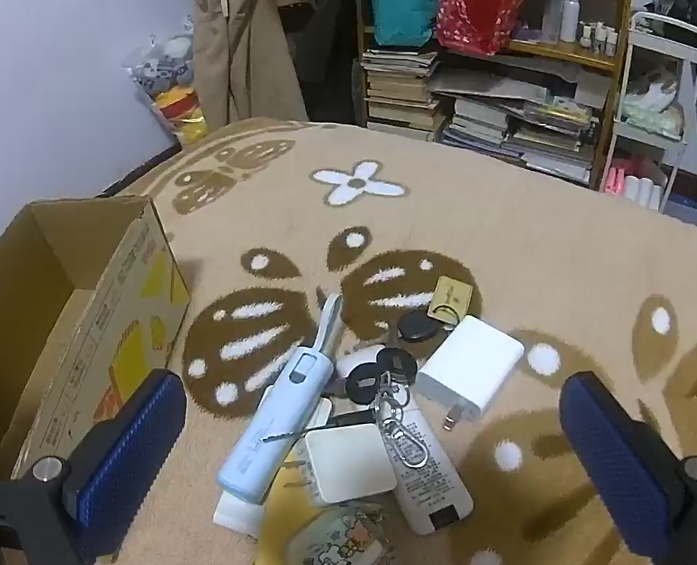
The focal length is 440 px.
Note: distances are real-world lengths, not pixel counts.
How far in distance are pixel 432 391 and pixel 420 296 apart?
0.10 m

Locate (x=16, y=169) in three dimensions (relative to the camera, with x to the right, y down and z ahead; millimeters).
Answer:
(-904, -280, 917)

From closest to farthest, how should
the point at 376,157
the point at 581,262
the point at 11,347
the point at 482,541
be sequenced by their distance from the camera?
1. the point at 482,541
2. the point at 11,347
3. the point at 581,262
4. the point at 376,157

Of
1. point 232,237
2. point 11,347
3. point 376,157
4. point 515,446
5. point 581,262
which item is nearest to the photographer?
point 515,446

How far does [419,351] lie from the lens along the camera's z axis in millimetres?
324

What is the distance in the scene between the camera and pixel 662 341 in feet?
0.97

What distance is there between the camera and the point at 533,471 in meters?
0.25

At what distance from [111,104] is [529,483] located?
134.3cm

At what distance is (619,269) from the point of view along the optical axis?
36.1 cm

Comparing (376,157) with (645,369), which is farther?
(376,157)

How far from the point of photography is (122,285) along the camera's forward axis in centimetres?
26.0

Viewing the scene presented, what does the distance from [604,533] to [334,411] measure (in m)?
0.20

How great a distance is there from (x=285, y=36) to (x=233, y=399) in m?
1.08

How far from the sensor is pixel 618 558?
0.643 ft

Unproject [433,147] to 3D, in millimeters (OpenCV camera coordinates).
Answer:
(108, -171, 538)

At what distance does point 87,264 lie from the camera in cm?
35.9

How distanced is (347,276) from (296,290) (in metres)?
0.04

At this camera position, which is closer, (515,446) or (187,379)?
(515,446)

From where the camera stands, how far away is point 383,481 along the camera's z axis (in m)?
0.24

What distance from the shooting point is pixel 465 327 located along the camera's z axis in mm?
303

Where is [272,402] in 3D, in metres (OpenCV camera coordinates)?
(-0.047, 0.074, 0.264)

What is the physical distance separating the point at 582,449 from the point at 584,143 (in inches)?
45.12

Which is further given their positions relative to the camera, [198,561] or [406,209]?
[406,209]
